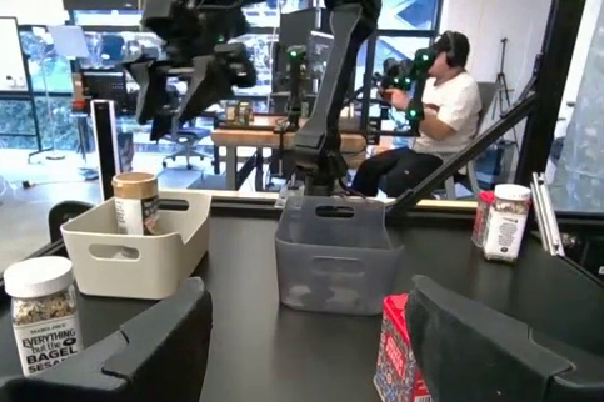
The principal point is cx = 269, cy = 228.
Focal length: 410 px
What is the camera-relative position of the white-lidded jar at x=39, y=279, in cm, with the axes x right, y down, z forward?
[-18.8, 4.1, 32.8]
